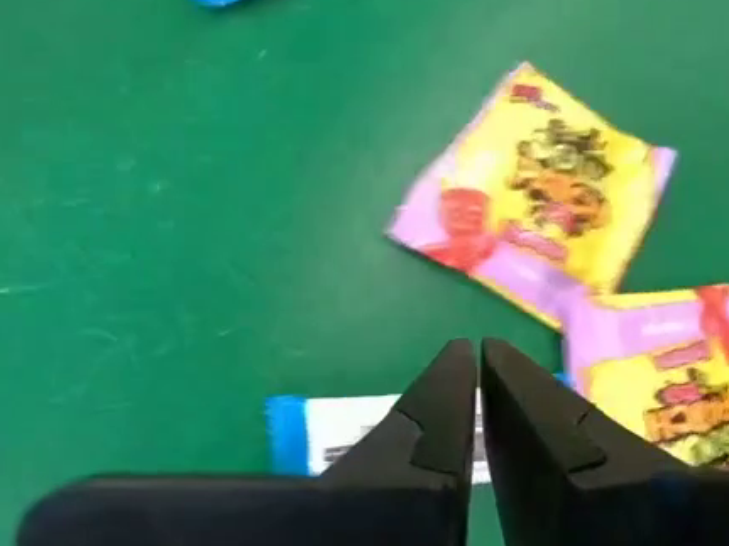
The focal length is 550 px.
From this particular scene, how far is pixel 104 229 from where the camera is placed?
16.2 cm

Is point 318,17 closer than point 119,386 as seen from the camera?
No

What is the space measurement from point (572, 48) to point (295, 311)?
0.466 feet

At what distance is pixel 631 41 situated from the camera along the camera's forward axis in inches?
8.04

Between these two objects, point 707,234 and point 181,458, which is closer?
point 181,458

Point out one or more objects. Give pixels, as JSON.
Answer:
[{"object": "white-and-blue bar", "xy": [344, 435]}]

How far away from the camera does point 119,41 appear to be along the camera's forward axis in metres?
0.171

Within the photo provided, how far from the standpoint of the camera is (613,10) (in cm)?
20.5

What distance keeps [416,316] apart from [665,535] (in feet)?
0.446

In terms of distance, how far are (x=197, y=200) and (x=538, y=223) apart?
107 mm

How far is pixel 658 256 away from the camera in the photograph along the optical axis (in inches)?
7.53

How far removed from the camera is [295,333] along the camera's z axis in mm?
167

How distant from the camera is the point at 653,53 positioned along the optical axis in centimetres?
20.5

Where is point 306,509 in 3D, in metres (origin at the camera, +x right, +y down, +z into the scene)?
(-0.004, 0.015, 0.036)

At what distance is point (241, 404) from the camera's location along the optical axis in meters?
0.161

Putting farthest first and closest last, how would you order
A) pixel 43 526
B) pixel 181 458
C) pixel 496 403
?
1. pixel 181 458
2. pixel 496 403
3. pixel 43 526

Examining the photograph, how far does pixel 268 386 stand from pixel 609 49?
0.577 feet

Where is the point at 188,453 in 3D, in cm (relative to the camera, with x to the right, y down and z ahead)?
(-4.8, 5.0, 15.7)
